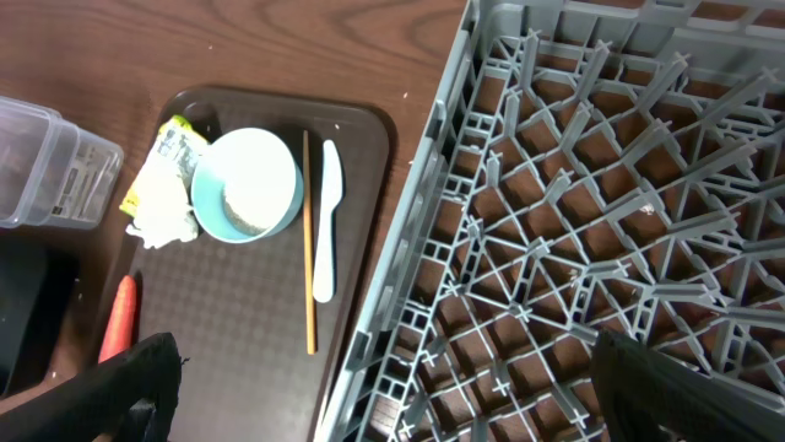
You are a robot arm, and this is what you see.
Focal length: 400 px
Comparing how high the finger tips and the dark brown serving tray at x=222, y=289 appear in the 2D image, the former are lower.
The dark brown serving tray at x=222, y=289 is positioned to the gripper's left.
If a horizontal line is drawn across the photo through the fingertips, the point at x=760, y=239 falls above it.
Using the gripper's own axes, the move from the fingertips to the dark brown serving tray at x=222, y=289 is 18.6 cm left, 18.3 cm down and 29.5 cm forward.
